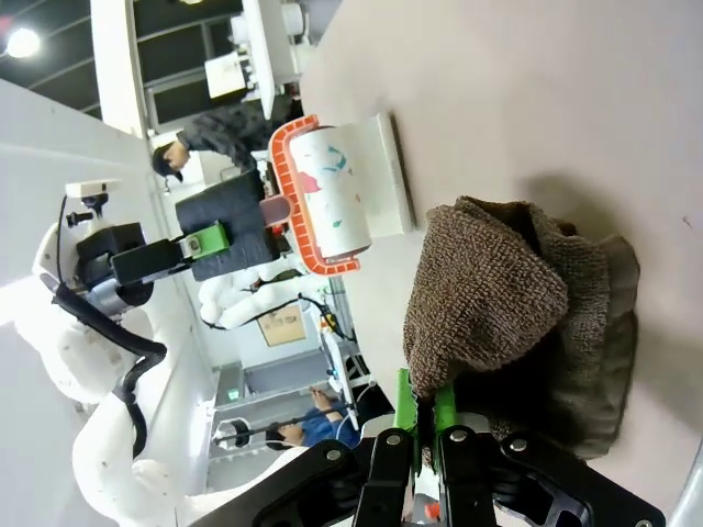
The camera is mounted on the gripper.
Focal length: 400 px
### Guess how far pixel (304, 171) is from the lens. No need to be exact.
Roughly 30 centimetres.

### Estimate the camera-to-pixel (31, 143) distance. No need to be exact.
Roughly 219 centimetres.

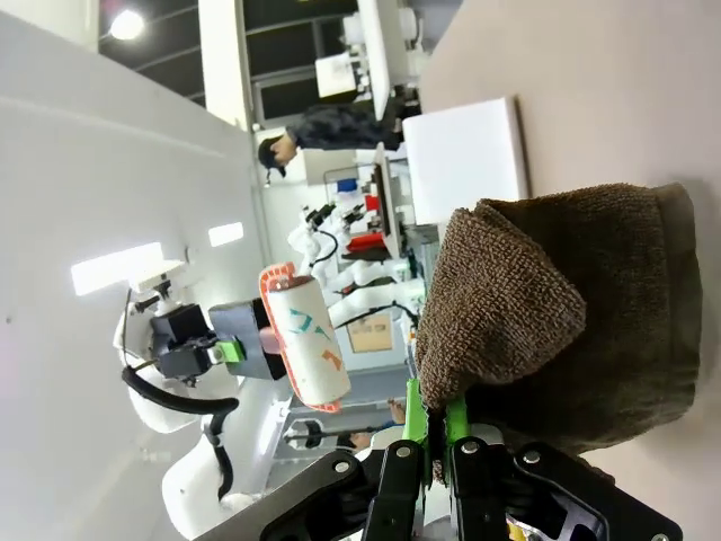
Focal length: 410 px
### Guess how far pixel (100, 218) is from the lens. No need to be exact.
Roughly 219 centimetres.

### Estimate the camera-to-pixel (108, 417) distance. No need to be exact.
Roughly 197 centimetres.

